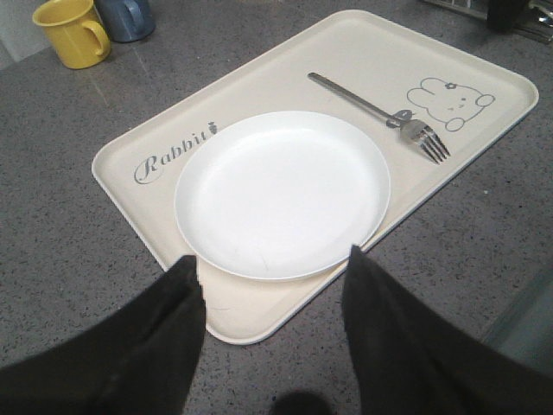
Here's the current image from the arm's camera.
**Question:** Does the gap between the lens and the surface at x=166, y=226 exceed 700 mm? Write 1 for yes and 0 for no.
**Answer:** 0

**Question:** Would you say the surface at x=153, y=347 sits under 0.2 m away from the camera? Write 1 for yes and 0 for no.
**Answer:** 1

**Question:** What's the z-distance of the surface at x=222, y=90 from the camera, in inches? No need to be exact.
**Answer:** The camera is 19 in from the surface at x=222, y=90.

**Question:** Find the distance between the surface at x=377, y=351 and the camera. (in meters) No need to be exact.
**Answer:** 0.09 m, roughly.

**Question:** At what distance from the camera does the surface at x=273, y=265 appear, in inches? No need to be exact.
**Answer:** It's roughly 13 in from the lens.

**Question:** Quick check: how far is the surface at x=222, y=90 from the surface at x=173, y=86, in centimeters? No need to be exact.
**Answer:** It's about 7 cm.

